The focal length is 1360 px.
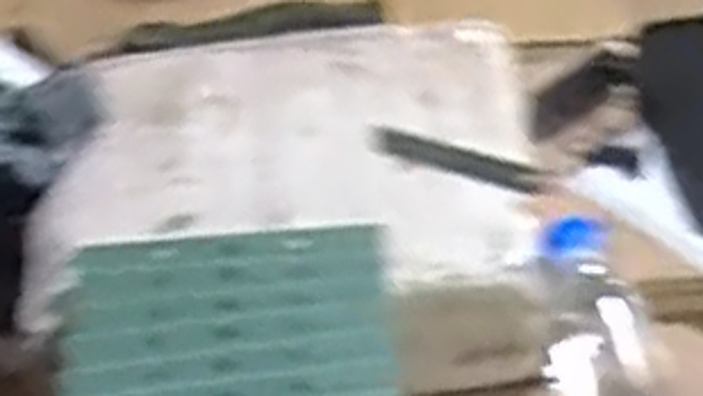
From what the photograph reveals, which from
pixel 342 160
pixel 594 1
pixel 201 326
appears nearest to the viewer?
pixel 201 326

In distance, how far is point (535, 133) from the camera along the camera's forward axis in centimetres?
77.3

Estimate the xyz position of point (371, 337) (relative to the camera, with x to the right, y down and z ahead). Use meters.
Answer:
(0.009, 0.063, 0.614)

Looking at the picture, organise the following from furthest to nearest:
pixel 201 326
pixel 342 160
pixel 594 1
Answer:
pixel 594 1, pixel 342 160, pixel 201 326

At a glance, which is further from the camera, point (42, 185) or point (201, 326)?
point (42, 185)

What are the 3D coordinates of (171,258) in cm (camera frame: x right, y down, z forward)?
(-8.6, 2.9, 66.4)

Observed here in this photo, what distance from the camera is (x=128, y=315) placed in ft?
2.109

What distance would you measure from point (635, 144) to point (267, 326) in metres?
0.271

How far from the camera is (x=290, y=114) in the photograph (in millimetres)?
729

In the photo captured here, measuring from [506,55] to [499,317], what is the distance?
0.181 meters

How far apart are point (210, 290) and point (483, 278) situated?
0.428ft

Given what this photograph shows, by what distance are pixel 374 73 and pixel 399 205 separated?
3.14 inches

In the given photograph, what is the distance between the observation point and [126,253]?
0.673m

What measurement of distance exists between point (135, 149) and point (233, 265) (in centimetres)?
12.1

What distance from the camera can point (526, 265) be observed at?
0.667m

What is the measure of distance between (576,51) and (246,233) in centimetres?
25.2

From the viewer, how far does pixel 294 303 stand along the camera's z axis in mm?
626

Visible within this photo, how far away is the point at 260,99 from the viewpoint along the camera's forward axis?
2.484 ft

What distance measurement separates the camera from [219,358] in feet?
2.013

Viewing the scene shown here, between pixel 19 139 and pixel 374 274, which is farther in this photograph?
pixel 19 139

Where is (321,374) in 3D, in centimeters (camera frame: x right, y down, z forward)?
(-1.3, 7.8, 59.9)

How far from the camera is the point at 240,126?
2.453 ft

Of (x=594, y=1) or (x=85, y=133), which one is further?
(x=594, y=1)
